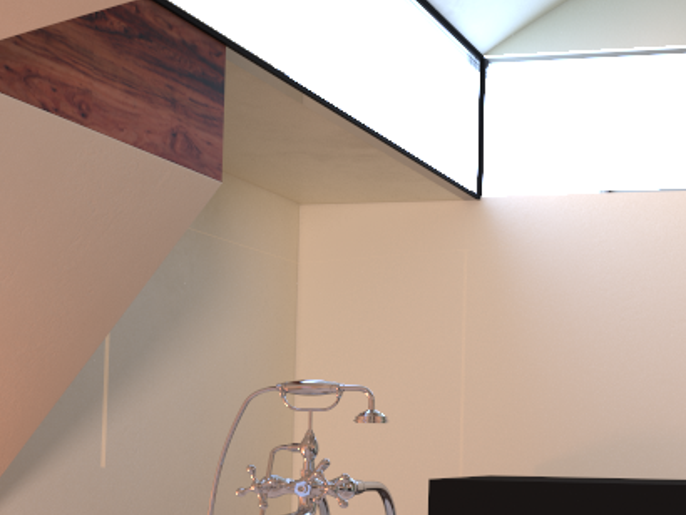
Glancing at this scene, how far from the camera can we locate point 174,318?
5361 millimetres

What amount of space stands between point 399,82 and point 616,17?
1231mm

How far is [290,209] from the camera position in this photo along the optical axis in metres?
6.38

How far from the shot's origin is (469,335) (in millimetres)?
6121

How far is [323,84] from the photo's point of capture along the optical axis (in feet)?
15.4

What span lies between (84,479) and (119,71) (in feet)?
5.76

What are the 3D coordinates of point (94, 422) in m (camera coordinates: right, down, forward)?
(-0.79, 0.53, 4.82)

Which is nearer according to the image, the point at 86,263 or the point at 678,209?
the point at 86,263

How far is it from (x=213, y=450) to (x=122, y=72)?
2445 millimetres

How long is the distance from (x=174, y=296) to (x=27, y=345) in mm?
1704

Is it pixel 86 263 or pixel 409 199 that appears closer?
pixel 86 263

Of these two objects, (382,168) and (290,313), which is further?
(290,313)

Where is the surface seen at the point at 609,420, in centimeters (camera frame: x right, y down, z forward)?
(107, 65, 586)

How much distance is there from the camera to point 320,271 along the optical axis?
21.0 ft

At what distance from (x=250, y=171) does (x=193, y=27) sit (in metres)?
1.96

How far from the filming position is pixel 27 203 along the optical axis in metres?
3.29

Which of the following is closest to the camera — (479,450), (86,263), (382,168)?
(86,263)

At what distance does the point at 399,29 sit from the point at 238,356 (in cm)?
142

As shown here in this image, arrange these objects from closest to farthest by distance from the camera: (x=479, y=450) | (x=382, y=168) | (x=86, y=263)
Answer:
(x=86, y=263) → (x=382, y=168) → (x=479, y=450)

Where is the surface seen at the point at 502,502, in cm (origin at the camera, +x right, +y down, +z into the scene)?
(53, 81, 485)

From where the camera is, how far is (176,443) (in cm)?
534

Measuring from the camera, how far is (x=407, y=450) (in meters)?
6.15

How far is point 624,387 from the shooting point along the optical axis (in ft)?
19.2
